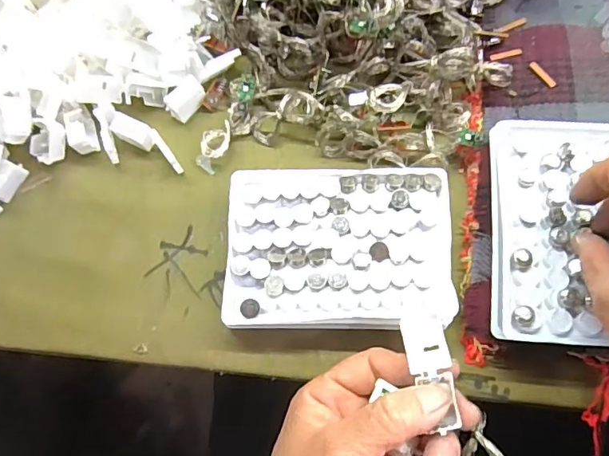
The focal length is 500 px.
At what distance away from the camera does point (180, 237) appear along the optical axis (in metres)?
0.323

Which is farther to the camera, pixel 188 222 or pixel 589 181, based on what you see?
pixel 188 222

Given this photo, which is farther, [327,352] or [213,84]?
[213,84]

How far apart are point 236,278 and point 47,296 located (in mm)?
129

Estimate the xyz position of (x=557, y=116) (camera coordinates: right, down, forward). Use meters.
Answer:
(0.160, -0.070, 0.307)

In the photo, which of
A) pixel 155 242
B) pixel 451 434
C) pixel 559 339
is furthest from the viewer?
pixel 155 242

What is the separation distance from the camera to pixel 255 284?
0.288 metres

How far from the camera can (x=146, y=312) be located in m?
0.309

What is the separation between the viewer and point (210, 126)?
353mm

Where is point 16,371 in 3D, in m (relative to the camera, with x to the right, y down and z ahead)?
(-0.538, 0.271, 0.971)

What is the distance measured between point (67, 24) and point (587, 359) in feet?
1.238

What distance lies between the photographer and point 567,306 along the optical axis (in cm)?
25.3

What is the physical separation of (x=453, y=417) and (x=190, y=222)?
0.198 metres

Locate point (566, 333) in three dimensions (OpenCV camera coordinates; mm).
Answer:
(139, 56, 251)

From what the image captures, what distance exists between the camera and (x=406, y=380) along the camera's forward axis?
0.238 m

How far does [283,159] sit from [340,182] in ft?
0.180

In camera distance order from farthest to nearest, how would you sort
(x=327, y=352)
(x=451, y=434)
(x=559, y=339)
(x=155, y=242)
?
(x=155, y=242) > (x=327, y=352) > (x=559, y=339) > (x=451, y=434)

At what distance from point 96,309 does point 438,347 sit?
0.207 metres

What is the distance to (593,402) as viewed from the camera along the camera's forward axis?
0.849 feet

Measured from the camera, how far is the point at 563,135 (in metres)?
0.285

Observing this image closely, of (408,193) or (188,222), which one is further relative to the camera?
(188,222)

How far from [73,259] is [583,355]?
31.2 cm

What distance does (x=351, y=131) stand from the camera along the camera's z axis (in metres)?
0.322
